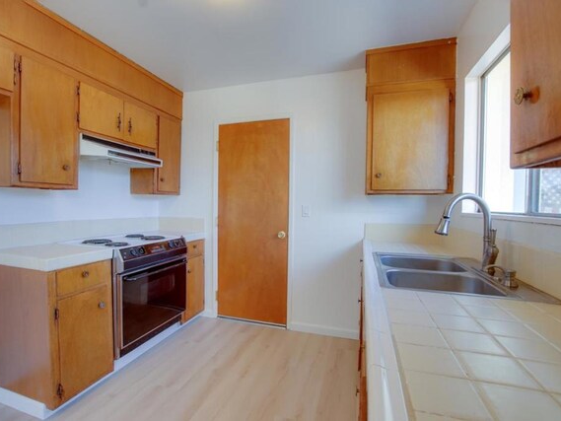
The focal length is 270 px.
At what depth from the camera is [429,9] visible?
1693mm

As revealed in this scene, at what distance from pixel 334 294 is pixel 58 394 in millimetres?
2061

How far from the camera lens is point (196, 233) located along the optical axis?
277 cm

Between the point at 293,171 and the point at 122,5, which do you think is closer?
the point at 122,5

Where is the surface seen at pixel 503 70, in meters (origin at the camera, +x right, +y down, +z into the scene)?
(1.27, -0.80, 1.60)

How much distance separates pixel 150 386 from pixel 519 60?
93.9 inches

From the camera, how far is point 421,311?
2.72ft

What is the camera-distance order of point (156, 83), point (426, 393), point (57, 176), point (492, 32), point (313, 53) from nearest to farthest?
point (426, 393) < point (492, 32) < point (57, 176) < point (313, 53) < point (156, 83)

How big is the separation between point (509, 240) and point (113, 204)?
2921mm

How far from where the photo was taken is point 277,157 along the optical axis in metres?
2.63

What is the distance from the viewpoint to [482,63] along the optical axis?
1642mm

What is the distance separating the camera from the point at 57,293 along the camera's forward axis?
148 centimetres

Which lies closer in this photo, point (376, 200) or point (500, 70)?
point (500, 70)

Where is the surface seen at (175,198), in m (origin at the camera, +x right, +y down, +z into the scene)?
(-1.19, -0.13, 2.99)

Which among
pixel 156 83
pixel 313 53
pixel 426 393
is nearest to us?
pixel 426 393

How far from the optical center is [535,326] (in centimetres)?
74

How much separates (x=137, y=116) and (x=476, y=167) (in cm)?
268

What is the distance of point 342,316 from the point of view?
2508mm

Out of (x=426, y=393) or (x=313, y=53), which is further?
(x=313, y=53)

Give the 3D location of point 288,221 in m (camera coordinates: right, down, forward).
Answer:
(0.07, 0.10, 2.62)

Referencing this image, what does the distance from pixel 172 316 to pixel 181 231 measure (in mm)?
914

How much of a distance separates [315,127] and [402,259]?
1.43 m

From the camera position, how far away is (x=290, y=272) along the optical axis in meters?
2.62
